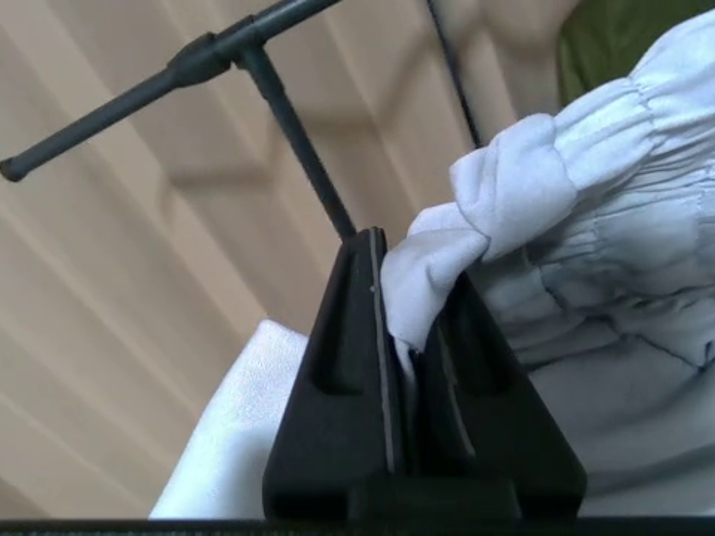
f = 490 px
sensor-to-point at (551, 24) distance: 59.1 cm
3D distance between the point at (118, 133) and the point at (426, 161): 43.1 cm
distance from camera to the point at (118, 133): 67.2 cm
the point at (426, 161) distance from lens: 69.5 cm
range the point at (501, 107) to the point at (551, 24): 11.2 cm
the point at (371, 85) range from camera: 66.7 cm
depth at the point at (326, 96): 65.6 cm
